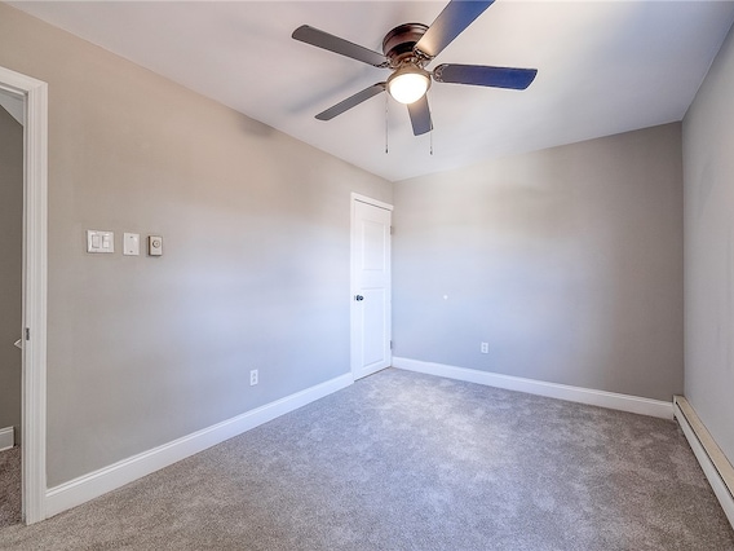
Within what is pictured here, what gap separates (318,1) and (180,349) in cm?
210

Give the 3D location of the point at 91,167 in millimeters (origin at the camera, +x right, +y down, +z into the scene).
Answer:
(-1505, -587, 1707)

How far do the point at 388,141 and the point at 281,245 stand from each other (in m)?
1.37

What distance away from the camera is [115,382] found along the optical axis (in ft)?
5.92

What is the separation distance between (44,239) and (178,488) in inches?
59.0

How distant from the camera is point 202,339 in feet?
7.31

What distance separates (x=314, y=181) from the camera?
3.17m

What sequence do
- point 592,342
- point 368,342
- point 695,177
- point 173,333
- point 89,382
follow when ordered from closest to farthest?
point 89,382, point 173,333, point 695,177, point 592,342, point 368,342

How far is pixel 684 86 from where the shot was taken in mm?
2296

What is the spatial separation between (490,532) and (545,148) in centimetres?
325

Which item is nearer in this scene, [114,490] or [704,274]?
[114,490]

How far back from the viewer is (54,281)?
158cm

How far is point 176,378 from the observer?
6.83 feet

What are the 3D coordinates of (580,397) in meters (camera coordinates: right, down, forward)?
(1.98, 1.14, 3.17)

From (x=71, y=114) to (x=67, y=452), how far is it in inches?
69.4

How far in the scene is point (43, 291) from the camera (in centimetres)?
154

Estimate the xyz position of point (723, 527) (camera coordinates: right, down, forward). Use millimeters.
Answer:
(1656, 1175, 1631)

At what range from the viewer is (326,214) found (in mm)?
3300

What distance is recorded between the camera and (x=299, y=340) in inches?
118

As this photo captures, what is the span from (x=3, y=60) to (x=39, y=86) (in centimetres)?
14

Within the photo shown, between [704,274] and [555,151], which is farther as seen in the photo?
[555,151]

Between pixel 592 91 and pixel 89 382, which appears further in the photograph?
pixel 592 91

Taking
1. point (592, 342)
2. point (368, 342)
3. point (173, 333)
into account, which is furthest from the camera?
point (368, 342)
